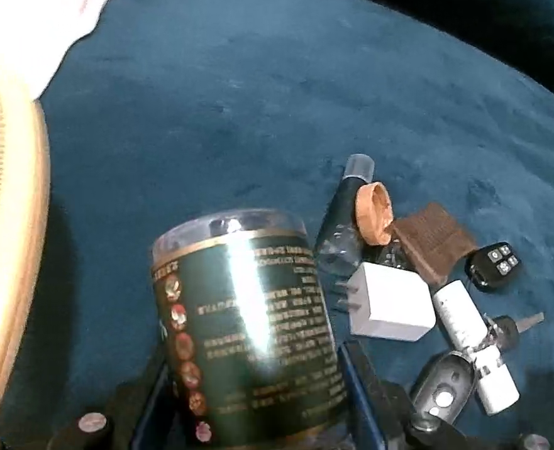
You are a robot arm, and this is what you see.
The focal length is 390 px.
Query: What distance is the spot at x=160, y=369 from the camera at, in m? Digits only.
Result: 0.089
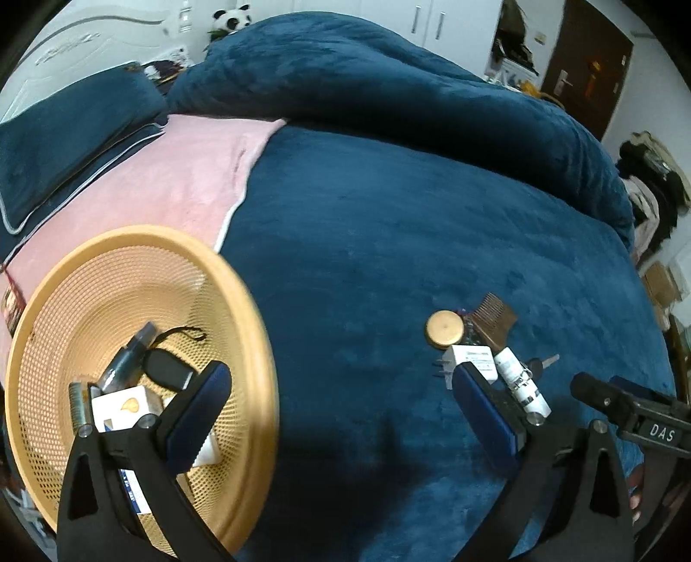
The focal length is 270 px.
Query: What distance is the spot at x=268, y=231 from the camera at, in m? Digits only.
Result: 0.327
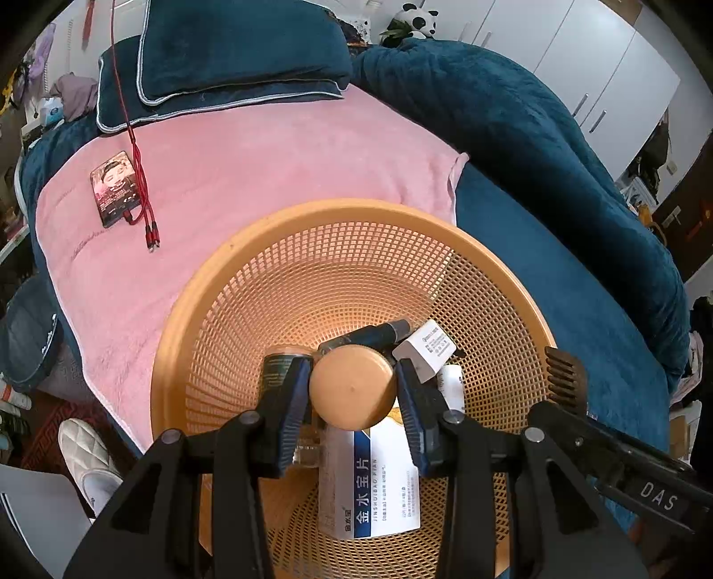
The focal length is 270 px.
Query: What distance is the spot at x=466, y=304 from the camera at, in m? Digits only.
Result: 0.236
